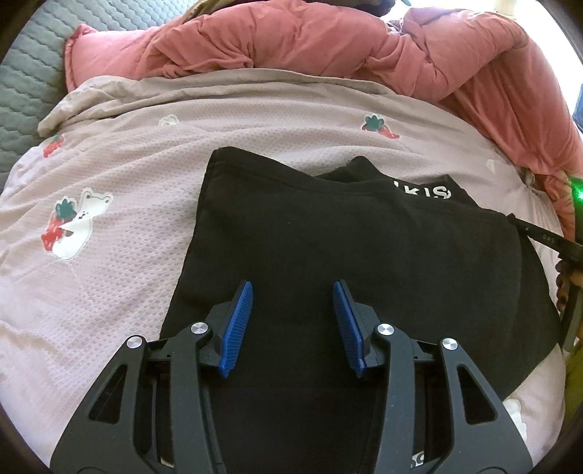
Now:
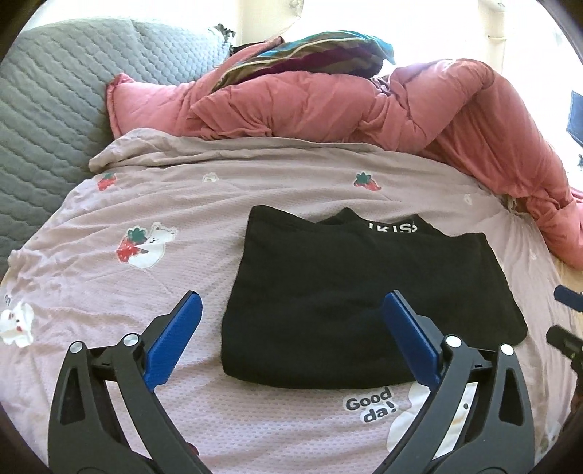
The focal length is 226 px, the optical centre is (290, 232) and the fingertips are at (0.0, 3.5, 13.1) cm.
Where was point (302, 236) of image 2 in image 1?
[293, 201]
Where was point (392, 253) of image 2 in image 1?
[433, 229]
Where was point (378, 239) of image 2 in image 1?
[412, 206]
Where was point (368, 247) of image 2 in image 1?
[401, 219]
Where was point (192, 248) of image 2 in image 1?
[124, 224]
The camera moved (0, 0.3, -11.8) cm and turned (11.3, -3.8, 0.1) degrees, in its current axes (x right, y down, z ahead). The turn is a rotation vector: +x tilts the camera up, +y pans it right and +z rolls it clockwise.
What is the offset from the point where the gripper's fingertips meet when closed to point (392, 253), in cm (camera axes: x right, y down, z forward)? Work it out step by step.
In image 1: (433, 229)
Lens distortion: too large to triangulate
Depth by eye: about 28.6 cm
Right of the camera: about 13.9 cm
Down from the camera: about 2.8 cm
Offset = (right, down, depth) - fingertips = (13.9, 2.8, 28.6) - (0.0, 3.5, 13.1) = (13.9, -0.7, 15.5) cm
Between the fingers? no
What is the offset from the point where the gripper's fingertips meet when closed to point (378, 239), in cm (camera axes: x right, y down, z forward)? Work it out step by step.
In image 1: (412, 206)
Lens distortion: too large to triangulate
Depth by eye: about 30.5 cm
Right of the camera: about 12.5 cm
Down from the camera: about 0.9 cm
Offset = (right, down, depth) - fingertips = (12.5, 0.9, 30.5) - (0.0, 3.5, 13.1) = (12.5, -2.6, 17.4) cm
Between the fingers? no
